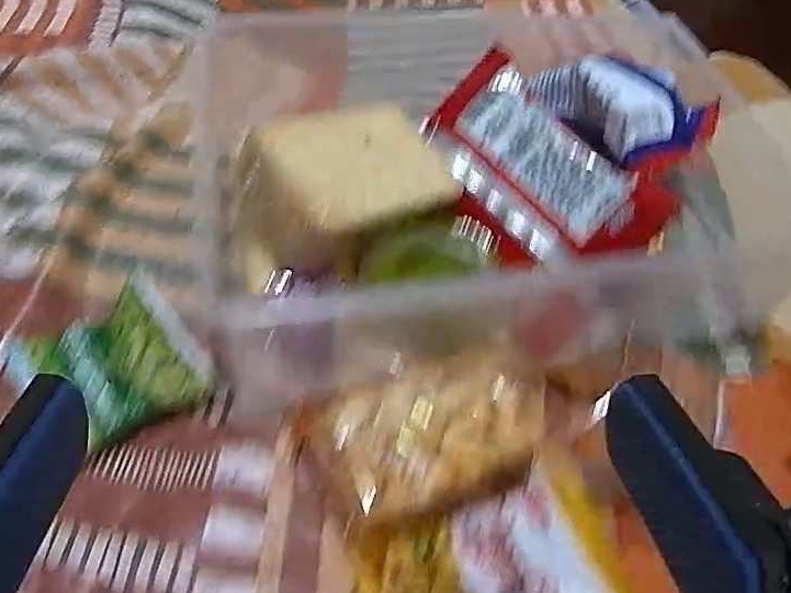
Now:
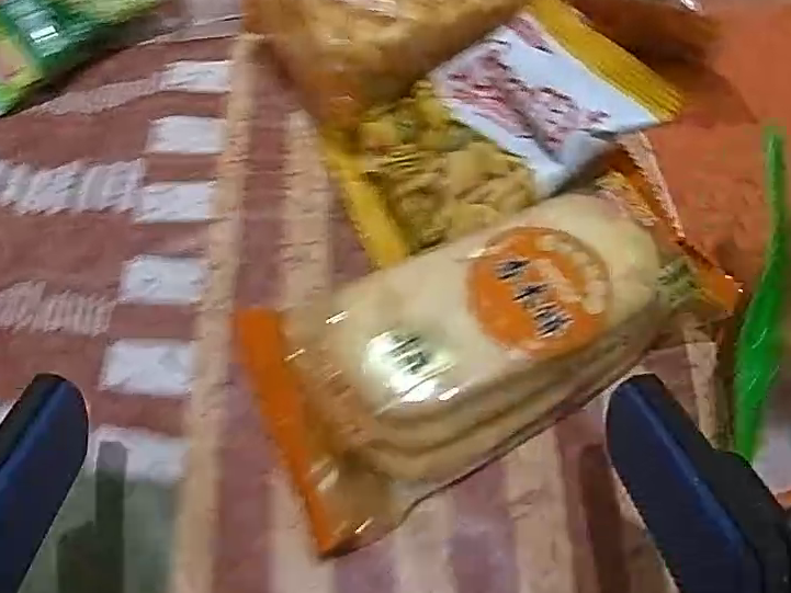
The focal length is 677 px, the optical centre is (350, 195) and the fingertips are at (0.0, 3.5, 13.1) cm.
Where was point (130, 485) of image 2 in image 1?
out of view
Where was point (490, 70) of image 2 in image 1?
[497, 531]
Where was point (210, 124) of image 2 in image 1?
[254, 525]
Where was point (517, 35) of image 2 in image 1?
[525, 502]
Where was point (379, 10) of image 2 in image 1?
[413, 470]
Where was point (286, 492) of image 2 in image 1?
out of view
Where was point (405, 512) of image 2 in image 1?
out of view
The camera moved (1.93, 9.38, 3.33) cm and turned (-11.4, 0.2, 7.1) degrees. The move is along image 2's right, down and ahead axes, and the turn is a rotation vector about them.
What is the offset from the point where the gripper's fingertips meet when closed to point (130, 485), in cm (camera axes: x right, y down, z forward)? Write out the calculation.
Same point in image 1: out of view, so can't triangulate
Depth by eye ≈ 12.9 cm
Right of the camera ≈ -4.7 cm
Down from the camera ≈ 6.2 cm
From the fingertips = (right, down, depth) − fingertips = (-4.7, 6.2, 12.9) − (0.0, 3.5, 13.1) = (-4.7, 2.7, -0.2) cm
Between the fingers? no
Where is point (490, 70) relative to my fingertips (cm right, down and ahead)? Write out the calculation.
Same point in image 1: (497, 531)
Lens distortion: too large to triangulate
Depth by eye ≈ 17.1 cm
Right of the camera ≈ 3.7 cm
Down from the camera ≈ -3.2 cm
From the fingertips = (right, down, depth) − fingertips = (3.7, -3.2, 17.1) − (0.0, 3.5, 13.1) = (3.7, -6.7, 4.0) cm
Between the fingers? no
